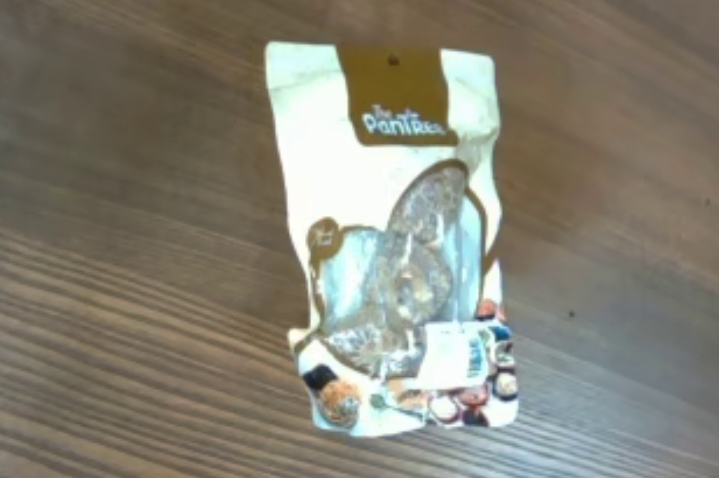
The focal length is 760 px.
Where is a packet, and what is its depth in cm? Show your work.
Pixel: (384, 110)
Endpoints: (379, 51), (409, 429)
Size in pixels = sqrt((409 - 379)^2 + (429 - 51)^2) = 379 px
Actual size: about 22.0 cm
Distance from the camera = focal length * actual size / size in pixels = 760 * 22.0 / 379 = 44.1 cm
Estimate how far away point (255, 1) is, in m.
0.43
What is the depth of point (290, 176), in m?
0.42
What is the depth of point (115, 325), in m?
0.40
